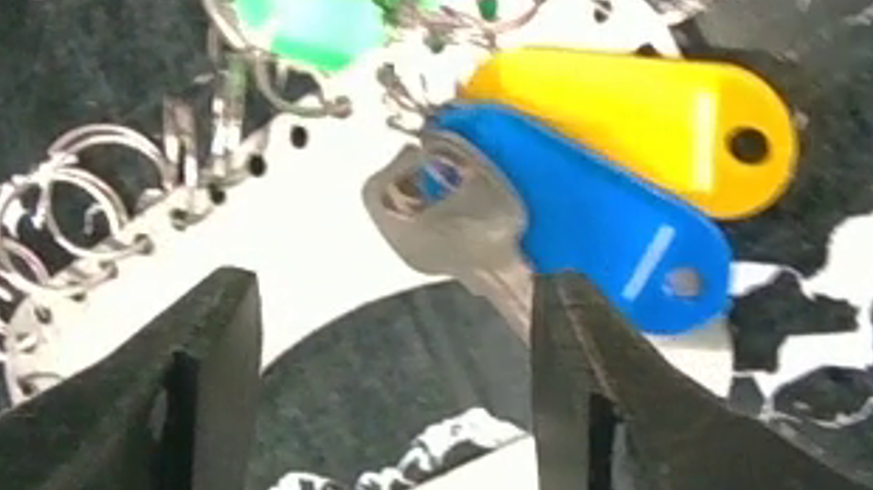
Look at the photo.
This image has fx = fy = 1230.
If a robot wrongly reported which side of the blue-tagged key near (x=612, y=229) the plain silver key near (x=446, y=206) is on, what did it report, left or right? right
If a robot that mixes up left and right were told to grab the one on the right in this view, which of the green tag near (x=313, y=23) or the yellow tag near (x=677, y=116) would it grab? the green tag
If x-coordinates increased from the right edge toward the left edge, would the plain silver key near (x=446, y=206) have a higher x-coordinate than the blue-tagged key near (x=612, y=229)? yes
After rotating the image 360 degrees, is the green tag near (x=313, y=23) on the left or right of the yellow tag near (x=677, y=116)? left
